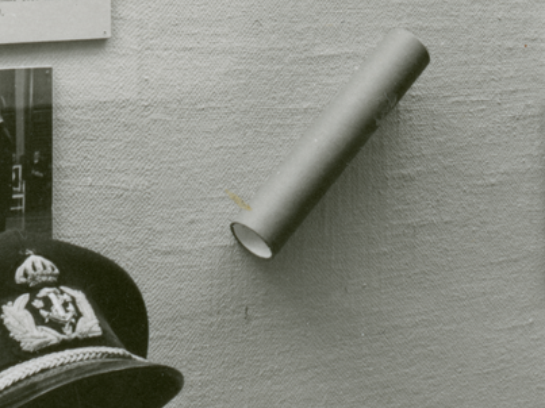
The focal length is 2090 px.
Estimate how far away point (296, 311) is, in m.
1.522
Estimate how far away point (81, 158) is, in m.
1.409
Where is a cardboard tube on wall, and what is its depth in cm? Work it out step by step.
Position in the image: (330, 143)
Endpoints: (246, 249), (417, 38)
Apparent size = sqrt((417 - 246)**2 + (249 - 38)**2) = 272 px
Physical size ~ 19.7 cm
Distance from the camera = focal length * physical size / apparent size = 2090 * 19.7 / 272 = 151.4 cm
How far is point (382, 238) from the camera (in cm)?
157.1
